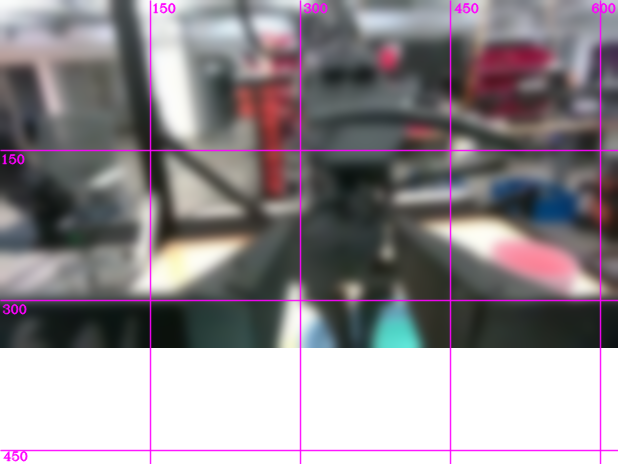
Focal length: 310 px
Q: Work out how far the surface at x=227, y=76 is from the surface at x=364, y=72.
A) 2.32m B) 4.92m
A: B) 4.92m
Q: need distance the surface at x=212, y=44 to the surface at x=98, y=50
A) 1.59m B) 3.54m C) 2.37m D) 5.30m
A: A) 1.59m
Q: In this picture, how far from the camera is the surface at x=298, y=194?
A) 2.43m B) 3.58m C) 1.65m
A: A) 2.43m
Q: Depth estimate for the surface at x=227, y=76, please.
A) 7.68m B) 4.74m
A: B) 4.74m
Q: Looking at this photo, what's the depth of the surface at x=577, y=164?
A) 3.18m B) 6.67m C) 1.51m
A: A) 3.18m
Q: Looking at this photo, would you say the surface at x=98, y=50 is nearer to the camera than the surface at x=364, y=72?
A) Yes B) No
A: B) No
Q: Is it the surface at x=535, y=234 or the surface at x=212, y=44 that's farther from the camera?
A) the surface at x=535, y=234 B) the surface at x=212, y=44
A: B) the surface at x=212, y=44
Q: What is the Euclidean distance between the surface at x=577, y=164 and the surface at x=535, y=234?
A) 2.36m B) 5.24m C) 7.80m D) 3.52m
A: D) 3.52m
